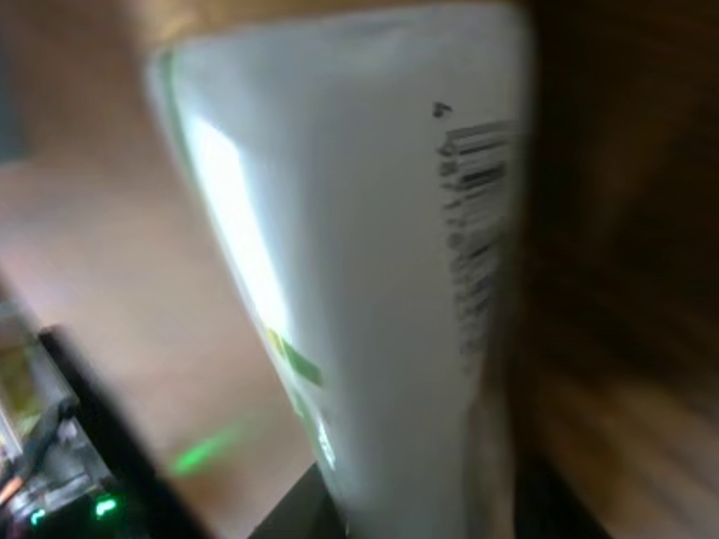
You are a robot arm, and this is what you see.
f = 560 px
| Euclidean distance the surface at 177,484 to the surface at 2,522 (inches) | 4.9 |
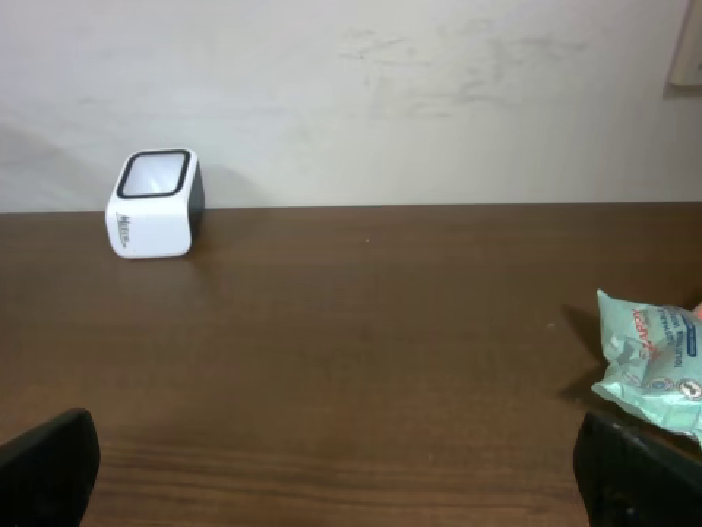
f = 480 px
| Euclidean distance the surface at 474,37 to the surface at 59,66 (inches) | 19.6 |
